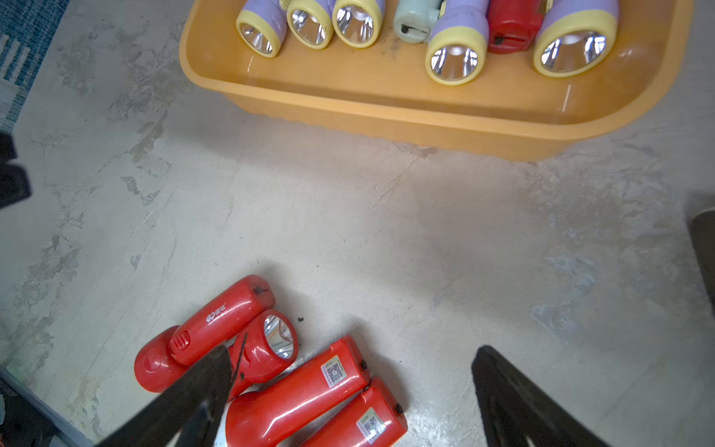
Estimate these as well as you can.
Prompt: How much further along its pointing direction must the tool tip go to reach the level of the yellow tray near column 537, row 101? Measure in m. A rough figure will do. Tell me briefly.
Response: Approx. 0.17 metres.

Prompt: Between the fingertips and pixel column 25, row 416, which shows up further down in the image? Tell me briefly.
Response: In the image, pixel column 25, row 416 appears further down.

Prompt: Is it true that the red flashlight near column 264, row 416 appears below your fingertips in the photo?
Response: Yes.

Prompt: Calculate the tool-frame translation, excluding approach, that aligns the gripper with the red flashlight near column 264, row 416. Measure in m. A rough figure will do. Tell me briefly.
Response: Move 0.07 metres left and 0.12 metres down.

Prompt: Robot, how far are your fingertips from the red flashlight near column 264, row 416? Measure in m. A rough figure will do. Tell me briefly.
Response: About 0.14 metres straight-line.

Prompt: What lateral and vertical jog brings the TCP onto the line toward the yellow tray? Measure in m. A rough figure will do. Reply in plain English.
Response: 0.15 metres right and 0.08 metres up to line up with the yellow tray.

